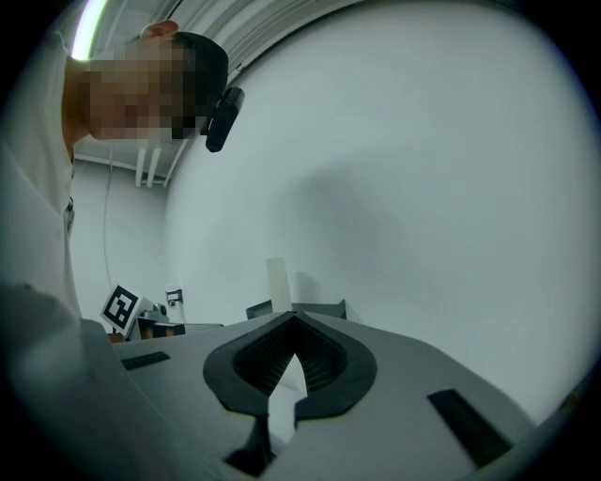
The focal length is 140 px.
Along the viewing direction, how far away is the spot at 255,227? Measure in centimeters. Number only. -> 37.3
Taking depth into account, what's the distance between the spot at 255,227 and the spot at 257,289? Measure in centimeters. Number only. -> 16.6
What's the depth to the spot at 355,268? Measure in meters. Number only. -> 0.230
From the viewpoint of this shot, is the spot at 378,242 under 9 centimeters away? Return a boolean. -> False
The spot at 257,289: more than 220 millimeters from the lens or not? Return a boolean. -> True
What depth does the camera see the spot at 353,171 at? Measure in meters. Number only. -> 0.239
